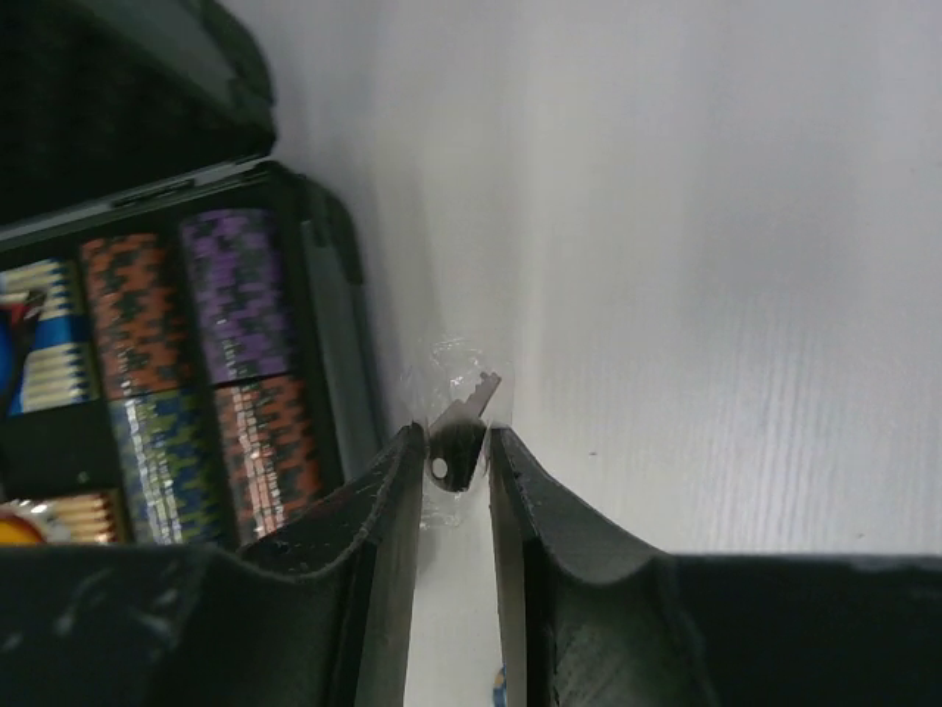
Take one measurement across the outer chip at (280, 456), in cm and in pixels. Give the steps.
Physical size ≈ 3.5 cm
Edges: (226, 466), (313, 450)
Size in pixels = √((313 - 226)² + (466 - 450)²) = 88 px
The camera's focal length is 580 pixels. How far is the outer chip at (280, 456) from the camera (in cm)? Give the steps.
Depth = focal length × physical size / size in pixels = 580 × 3.5 / 88 = 23.1 cm
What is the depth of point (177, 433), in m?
0.24
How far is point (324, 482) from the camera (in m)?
0.24
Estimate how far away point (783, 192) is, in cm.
23.7
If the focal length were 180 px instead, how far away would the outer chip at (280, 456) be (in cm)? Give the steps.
Depth = focal length × physical size / size in pixels = 180 × 3.5 / 88 = 7.2 cm
